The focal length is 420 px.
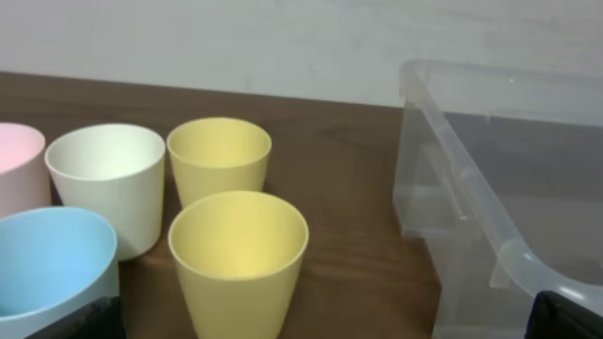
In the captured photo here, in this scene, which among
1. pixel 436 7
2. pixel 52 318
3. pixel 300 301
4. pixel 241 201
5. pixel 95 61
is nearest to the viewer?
pixel 52 318

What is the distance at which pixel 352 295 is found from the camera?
0.31 metres

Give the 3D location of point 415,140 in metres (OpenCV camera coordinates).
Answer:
(0.090, -0.023, 0.331)

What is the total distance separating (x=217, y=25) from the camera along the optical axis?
55.5 cm

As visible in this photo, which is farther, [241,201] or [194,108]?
[194,108]

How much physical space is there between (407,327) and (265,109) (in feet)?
1.17

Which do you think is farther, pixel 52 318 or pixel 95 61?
pixel 95 61

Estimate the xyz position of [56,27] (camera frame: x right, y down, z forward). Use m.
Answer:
(-0.321, -0.186, 0.562)

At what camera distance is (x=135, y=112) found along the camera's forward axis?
0.53m

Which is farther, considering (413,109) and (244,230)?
(413,109)

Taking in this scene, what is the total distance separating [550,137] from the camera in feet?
1.33

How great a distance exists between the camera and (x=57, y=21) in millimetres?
558

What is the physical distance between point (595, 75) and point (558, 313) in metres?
0.64

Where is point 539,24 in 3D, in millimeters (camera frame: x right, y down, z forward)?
(316, -193, 541)

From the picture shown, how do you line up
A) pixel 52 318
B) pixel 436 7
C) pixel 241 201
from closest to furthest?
pixel 52 318 → pixel 241 201 → pixel 436 7

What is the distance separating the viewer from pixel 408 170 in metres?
0.36

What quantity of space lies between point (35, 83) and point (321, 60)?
0.38m

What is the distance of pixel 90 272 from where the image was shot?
0.821 feet

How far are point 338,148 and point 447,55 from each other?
0.21m

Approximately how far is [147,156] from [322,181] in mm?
180

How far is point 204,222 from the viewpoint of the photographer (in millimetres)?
258

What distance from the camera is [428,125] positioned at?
0.28 meters

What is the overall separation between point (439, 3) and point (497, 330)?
0.45 m
